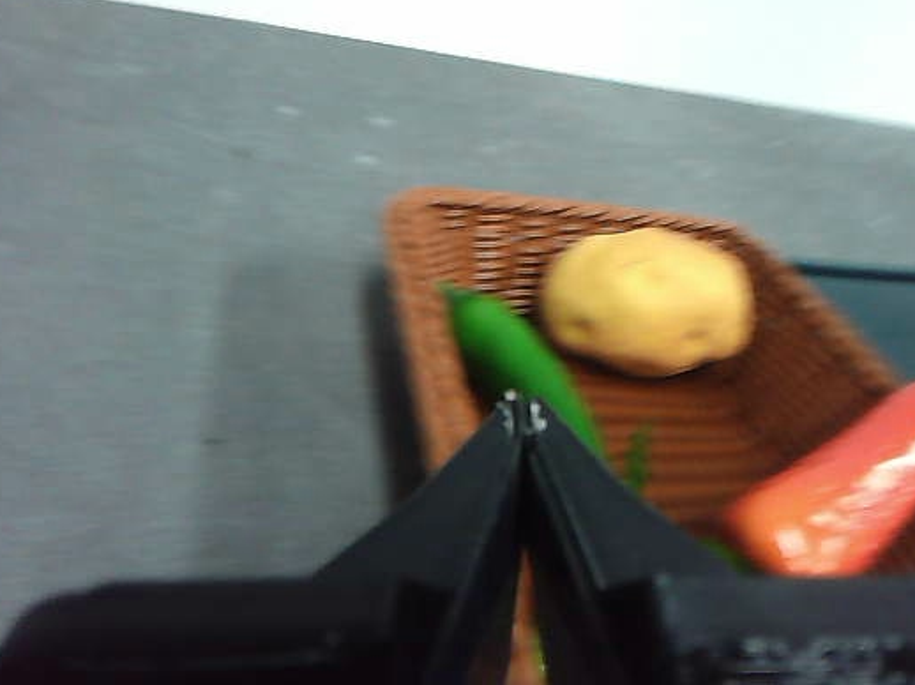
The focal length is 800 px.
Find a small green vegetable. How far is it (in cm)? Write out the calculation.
Location: (520, 361)
Edge pixels: (486, 405), (552, 352)
Span in the image = sqrt((552 - 486)**2 + (405 - 352)**2) = 85 px
Real span ~ 3.4 cm
Distance = focal length * real span / span in the image = 800 * 3.4 / 85 = 32.0 cm
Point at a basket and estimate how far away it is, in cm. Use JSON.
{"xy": [477, 235], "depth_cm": 37.3}
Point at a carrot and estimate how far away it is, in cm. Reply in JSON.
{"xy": [882, 459], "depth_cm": 25.8}
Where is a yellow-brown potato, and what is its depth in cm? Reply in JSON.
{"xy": [647, 301], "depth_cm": 33.3}
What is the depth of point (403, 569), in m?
0.079
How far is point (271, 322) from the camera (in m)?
0.356
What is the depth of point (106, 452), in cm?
27.2
